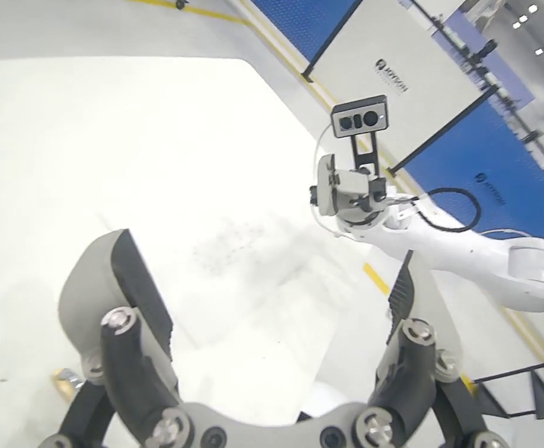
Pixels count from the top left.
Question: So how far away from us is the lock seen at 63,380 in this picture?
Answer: Maybe 9.1 in.

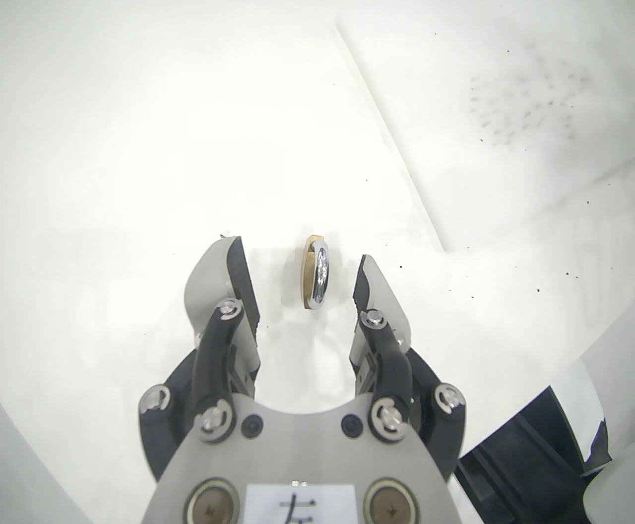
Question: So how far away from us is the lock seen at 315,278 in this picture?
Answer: Maybe 5.5 in.

